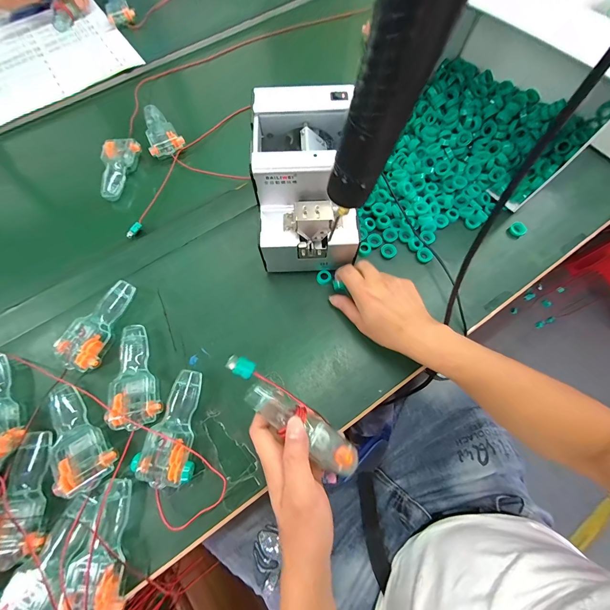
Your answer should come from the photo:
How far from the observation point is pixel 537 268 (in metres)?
0.435

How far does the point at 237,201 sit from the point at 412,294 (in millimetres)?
299

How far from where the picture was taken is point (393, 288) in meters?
0.355

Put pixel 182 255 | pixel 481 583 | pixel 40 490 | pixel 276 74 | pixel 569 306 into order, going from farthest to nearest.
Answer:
pixel 569 306 → pixel 276 74 → pixel 182 255 → pixel 40 490 → pixel 481 583

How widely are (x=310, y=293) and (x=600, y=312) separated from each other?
1225mm

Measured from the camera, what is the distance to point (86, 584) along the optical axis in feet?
0.936

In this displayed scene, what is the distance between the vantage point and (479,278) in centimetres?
42.1

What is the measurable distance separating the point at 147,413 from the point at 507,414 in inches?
16.28

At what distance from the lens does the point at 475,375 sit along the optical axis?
323 millimetres

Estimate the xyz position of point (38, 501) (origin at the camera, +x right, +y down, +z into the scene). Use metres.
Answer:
(-0.289, 0.213, 0.321)

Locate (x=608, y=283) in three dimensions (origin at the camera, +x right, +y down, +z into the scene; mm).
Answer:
(1053, -75, 1027)

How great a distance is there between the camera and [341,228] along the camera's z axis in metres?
0.369

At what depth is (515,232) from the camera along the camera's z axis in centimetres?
45.3

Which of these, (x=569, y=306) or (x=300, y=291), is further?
(x=569, y=306)

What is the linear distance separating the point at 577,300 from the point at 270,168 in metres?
1.251

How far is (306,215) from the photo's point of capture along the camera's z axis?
1.137ft

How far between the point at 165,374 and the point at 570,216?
0.638 m

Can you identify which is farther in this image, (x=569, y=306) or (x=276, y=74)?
(x=569, y=306)

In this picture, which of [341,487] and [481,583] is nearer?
[481,583]

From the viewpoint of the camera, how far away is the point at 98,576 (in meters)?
0.290

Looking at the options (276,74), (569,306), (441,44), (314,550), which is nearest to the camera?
(441,44)

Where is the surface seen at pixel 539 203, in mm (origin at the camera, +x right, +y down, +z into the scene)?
(368, -160, 463)

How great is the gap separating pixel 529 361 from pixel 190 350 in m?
1.333
